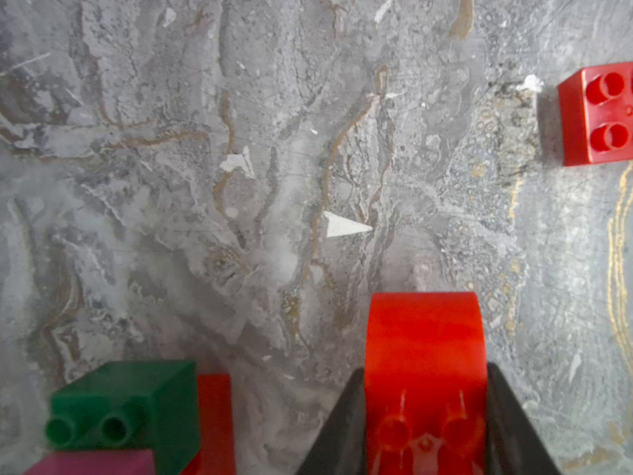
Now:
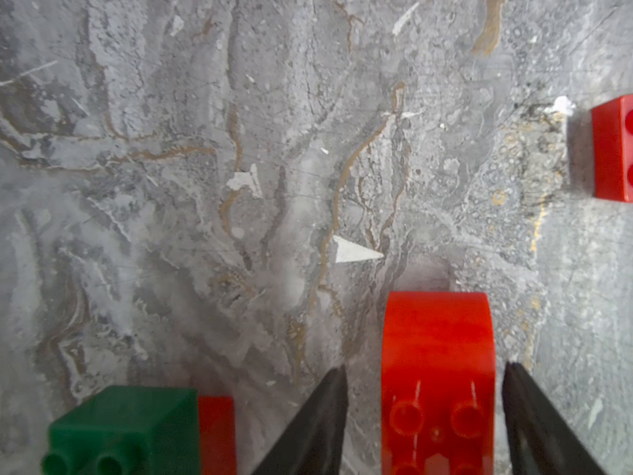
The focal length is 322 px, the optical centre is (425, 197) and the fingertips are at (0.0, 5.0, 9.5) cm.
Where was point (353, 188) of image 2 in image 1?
[342, 165]
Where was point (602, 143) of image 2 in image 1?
[568, 114]
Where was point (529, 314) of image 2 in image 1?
[510, 277]
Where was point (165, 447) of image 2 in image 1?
[168, 407]
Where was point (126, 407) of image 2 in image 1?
[126, 376]
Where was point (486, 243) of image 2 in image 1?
[468, 212]
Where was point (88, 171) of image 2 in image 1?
[82, 159]
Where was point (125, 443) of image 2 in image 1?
[129, 404]
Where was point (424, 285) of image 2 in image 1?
[412, 256]
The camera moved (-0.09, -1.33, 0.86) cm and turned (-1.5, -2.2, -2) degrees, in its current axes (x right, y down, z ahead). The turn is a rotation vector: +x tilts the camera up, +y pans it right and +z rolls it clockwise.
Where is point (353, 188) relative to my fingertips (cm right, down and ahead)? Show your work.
Match in image 1: (342, 165)
Lens distortion: small
Corrected for the turn = (342, 165) rotated by (1.5, 2.2, 2) degrees = (356, 154)
Shift in y = 154 - 188 = -34 px
Pixels from centre = 154 - 197 = -43 px
Depth = (focal length * move down - pixels from centre * move ahead) / shift = (322 * (-1.33) - (-43) * 0.86) / (-34) = (-428.26 - (-36.98)) / (-34) = -391.28 / (-34) = 11.5 cm
Right of the camera = (x - centre x) * depth / focal length = (353 - 425) * 11.5 / 322 = -2.6 cm
Down from the camera = (y - centre y) * depth / focal length = (188 - 197) * 11.5 / 322 = -0.3 cm
Offset = (right, down, depth) - fingertips = (-2.6, -0.3, 11.5) - (0.0, 5.0, 9.5) = (-2.6, -5.3, 2.0) cm
Between the fingers? no
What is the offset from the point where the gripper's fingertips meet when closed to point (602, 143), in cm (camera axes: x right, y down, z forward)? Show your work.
Match in image 1: (568, 114)
Lens distortion: small
Corrected for the turn = (568, 114) rotated by (1.5, 2.2, 2) degrees = (587, 109)
Shift in y = 109 - 143 = -34 px
Pixels from centre = 109 - 197 = -88 px
Depth = (focal length * move down - pixels from centre * move ahead) / shift = (322 * (-1.33) - (-88) * 0.86) / (-34) = (-428.26 - (-75.68)) / (-34) = -352.58 / (-34) = 10.4 cm
Right of the camera = (x - centre x) * depth / focal length = (602 - 425) * 10.4 / 322 = 5.7 cm
Down from the camera = (y - centre y) * depth / focal length = (143 - 197) * 10.4 / 322 = -1.7 cm
Offset = (right, down, depth) - fingertips = (5.7, -1.7, 10.4) - (0.0, 5.0, 9.5) = (5.7, -6.7, 0.9) cm
Between the fingers? no
